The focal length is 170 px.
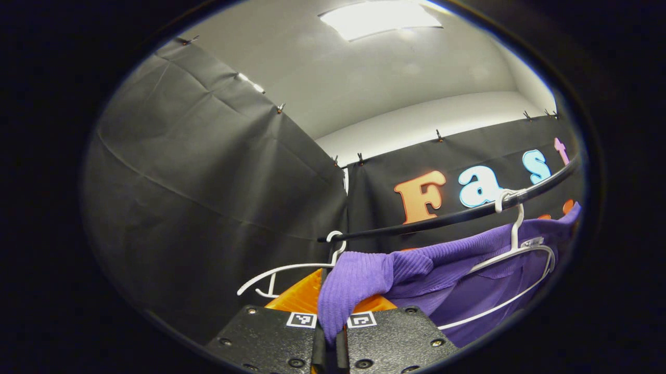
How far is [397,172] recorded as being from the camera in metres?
0.91

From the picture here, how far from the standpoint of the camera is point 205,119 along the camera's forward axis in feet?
1.22

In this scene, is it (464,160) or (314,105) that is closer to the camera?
(464,160)

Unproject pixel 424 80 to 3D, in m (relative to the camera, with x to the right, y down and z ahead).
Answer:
(1.304, -1.747, 1.605)

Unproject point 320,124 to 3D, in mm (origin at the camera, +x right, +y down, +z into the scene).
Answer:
(-218, -1221, 2611)

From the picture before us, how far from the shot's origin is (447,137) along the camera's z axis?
2.617 feet

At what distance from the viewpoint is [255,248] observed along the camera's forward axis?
1.385 feet

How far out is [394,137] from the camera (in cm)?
199.7

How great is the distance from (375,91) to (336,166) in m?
1.74

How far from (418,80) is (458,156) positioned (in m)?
1.88

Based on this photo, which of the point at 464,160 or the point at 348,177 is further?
the point at 348,177

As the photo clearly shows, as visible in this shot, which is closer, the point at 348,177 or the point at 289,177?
the point at 289,177

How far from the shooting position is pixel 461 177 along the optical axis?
2.030 feet

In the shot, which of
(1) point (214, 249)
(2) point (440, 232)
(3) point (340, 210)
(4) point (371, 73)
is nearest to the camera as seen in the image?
(1) point (214, 249)

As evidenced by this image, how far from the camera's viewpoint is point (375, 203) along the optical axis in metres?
0.87

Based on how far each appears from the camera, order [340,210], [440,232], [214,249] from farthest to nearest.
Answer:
[340,210] > [440,232] > [214,249]

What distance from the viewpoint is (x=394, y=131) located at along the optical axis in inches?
81.00

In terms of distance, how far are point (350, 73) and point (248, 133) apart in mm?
1913

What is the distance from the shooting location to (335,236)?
0.35 metres

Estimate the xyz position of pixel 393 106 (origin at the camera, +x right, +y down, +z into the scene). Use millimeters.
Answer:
(936, -1465, 2184)

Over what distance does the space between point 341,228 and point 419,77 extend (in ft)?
7.93

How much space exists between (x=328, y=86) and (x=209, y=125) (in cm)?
202.7

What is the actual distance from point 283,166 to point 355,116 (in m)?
2.22
